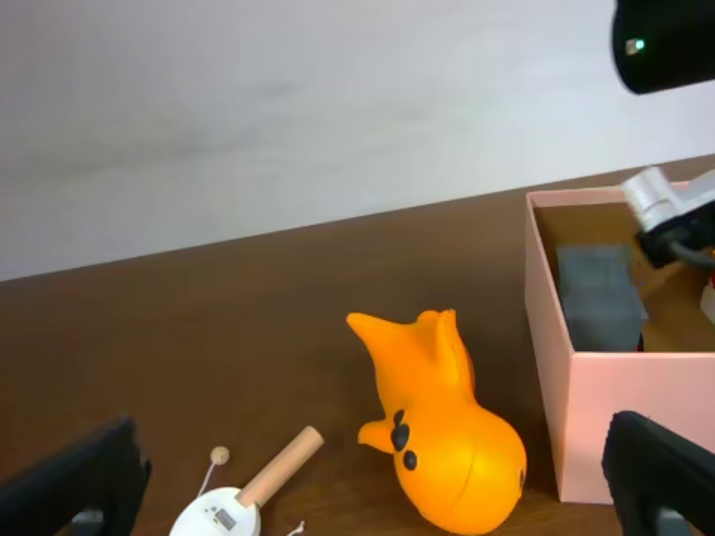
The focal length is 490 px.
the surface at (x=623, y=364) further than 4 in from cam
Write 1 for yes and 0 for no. 1
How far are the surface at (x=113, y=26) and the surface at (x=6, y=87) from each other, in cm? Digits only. 13.9
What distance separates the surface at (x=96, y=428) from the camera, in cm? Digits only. 36.5
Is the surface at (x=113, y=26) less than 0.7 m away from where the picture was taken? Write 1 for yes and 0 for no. 1
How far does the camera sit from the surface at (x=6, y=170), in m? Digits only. 0.577
